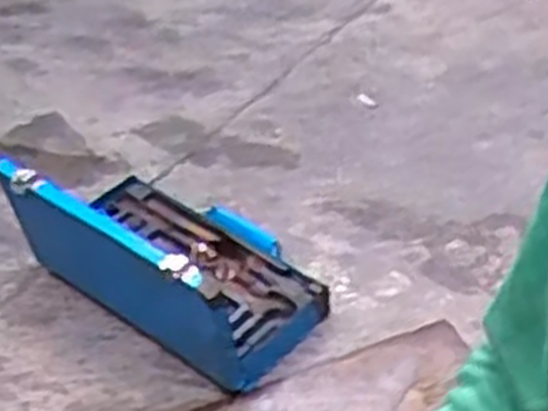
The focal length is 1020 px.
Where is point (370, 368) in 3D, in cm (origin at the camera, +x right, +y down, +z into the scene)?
(10.3, 17.4, 107.3)

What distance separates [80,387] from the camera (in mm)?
1088

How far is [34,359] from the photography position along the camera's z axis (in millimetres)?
1128

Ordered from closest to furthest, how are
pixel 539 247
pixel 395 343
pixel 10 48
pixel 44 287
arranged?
1. pixel 539 247
2. pixel 395 343
3. pixel 44 287
4. pixel 10 48

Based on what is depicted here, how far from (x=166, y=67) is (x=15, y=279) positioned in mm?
507

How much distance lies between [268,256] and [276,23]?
0.625 metres

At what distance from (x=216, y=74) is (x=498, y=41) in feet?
1.448

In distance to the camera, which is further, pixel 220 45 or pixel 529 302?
pixel 220 45

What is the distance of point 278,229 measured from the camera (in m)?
1.258

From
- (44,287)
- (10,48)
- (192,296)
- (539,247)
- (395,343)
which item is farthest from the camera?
(10,48)

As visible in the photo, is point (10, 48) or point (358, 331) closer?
point (358, 331)

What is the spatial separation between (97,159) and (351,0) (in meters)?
0.563

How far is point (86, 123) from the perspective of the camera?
5.040 feet

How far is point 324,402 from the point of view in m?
1.033

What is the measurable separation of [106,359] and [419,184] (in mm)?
474

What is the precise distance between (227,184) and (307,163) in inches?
4.49

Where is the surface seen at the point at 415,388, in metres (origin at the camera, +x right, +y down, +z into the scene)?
(0.146, 0.189, 1.034)

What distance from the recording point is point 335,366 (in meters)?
1.077

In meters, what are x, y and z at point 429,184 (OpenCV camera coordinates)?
(0.203, -0.027, 1.323)

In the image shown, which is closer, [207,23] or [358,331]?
[358,331]

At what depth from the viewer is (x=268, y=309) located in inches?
44.18

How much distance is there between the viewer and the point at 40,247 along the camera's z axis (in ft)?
3.925

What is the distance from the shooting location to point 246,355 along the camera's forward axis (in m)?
1.048
